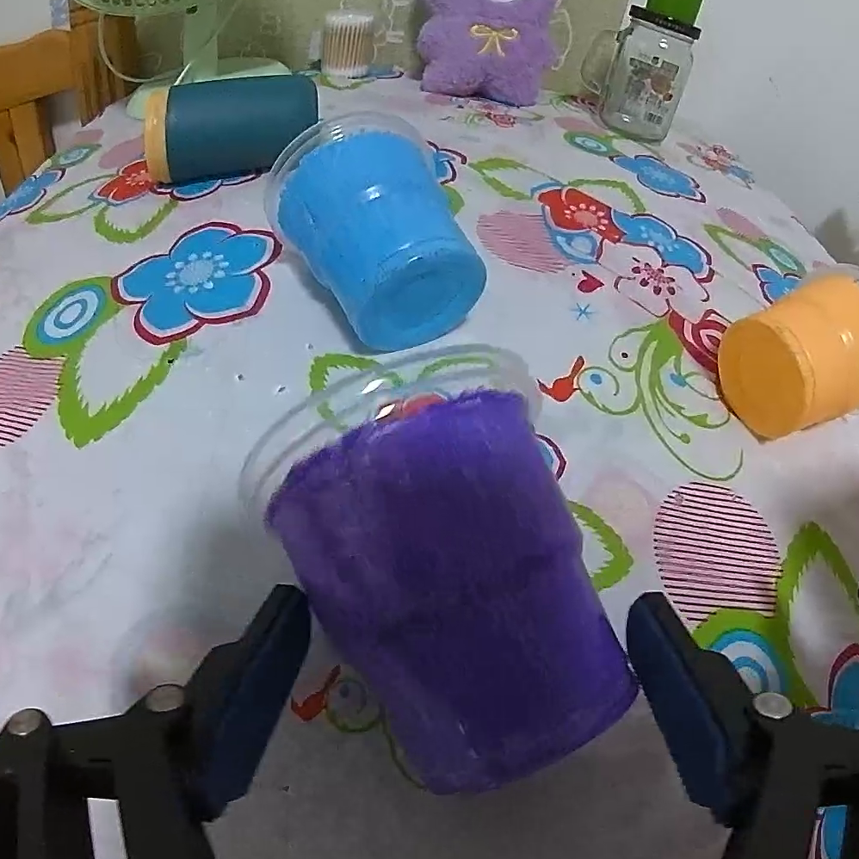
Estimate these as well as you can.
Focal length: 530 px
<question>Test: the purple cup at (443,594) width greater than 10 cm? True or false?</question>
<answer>false</answer>
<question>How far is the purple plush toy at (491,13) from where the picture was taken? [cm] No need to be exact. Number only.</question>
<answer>37</answer>
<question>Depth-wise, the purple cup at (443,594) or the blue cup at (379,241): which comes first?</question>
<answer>purple cup</answer>
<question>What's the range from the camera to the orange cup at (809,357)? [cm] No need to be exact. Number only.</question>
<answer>17</answer>
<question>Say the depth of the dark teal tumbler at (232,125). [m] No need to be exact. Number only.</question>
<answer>0.25</answer>
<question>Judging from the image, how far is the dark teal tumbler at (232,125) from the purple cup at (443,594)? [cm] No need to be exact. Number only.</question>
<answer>30</answer>
